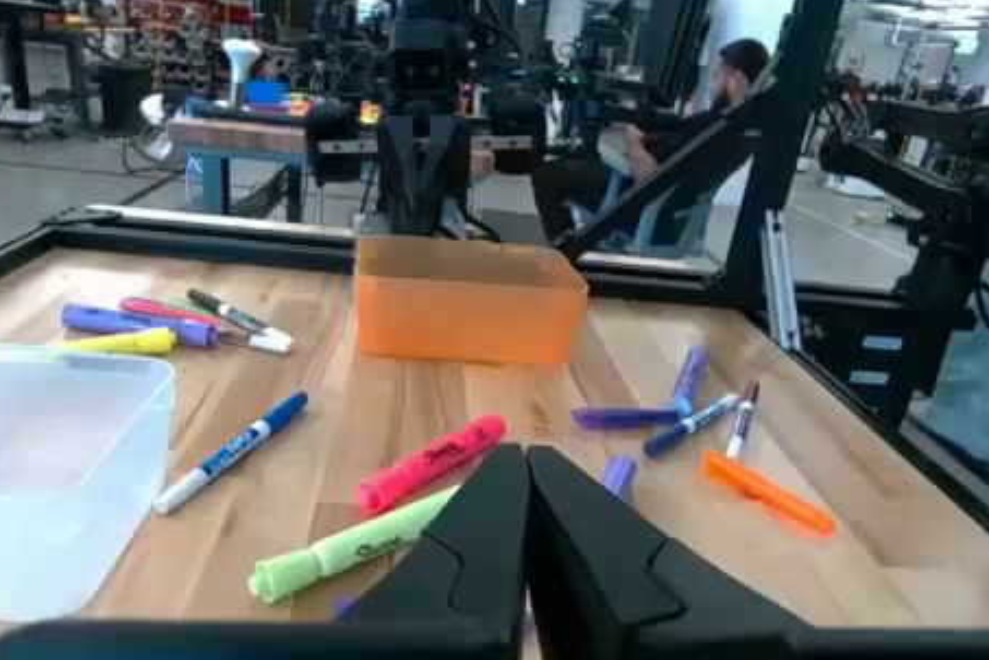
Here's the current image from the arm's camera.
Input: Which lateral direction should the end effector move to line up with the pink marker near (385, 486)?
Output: left
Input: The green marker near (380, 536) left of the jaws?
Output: yep
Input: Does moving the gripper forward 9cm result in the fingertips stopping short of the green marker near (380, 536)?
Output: yep
